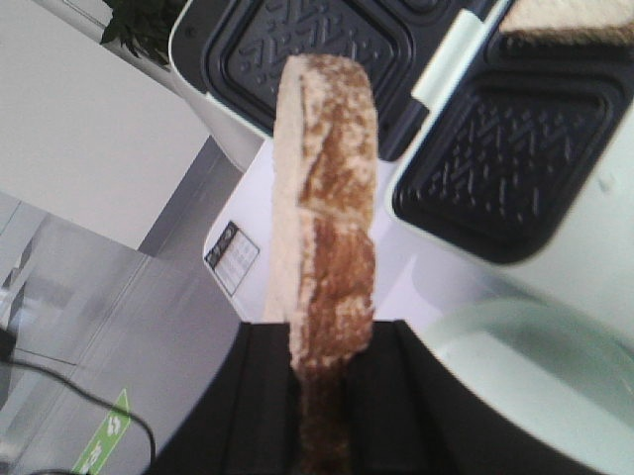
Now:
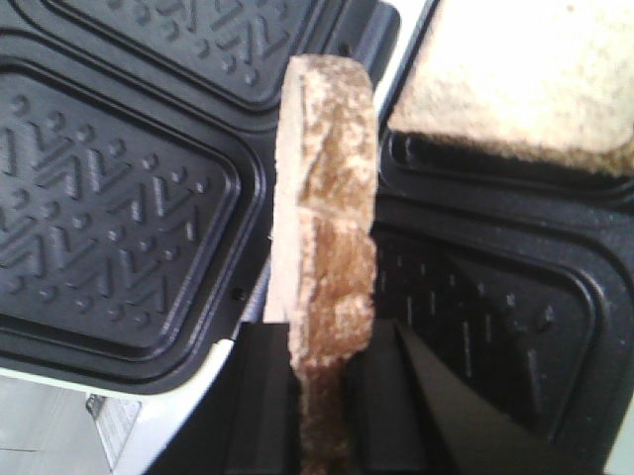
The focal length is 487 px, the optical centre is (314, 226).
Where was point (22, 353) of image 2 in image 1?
hidden
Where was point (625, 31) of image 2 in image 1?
out of view
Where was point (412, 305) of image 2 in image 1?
[499, 125]
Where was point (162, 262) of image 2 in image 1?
hidden
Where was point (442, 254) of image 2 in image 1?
[522, 97]
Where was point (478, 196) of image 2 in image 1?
[550, 64]
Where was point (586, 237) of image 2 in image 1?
[604, 76]
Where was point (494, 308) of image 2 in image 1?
[548, 118]
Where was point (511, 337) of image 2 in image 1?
[555, 129]
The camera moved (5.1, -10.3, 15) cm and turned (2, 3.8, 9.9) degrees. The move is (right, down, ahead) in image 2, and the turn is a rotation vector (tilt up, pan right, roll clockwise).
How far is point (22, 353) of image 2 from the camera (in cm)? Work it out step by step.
Same point in image 1: hidden, so can't triangulate
Estimated depth ~ 19.5 cm
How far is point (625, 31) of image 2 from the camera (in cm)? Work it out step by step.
Same point in image 1: out of view, so can't triangulate
Estimated depth ~ 14.0 cm
